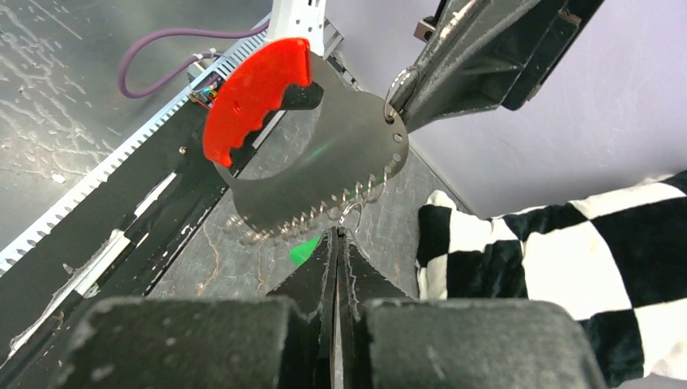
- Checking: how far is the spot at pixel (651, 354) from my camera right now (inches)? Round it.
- 21 in
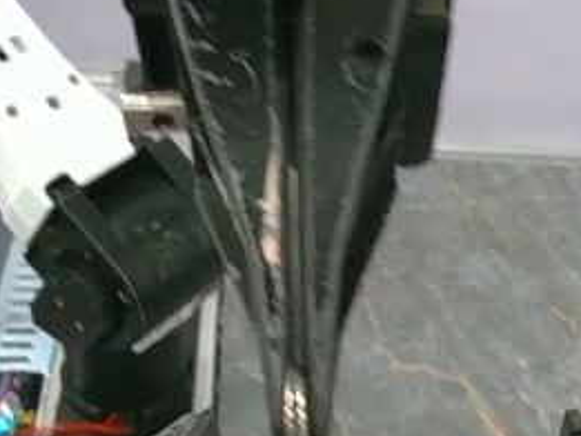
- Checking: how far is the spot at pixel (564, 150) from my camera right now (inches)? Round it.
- 32 in
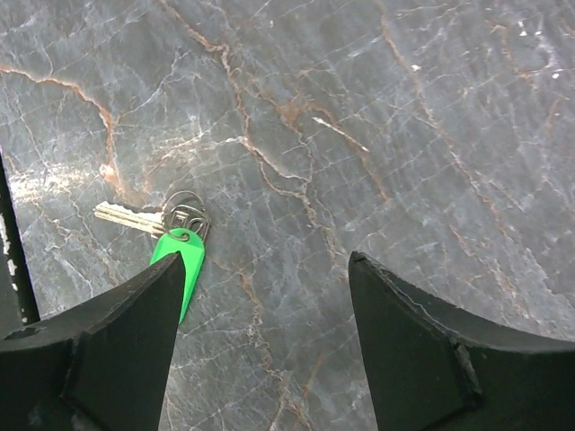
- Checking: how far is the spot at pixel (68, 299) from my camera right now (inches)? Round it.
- 7 in
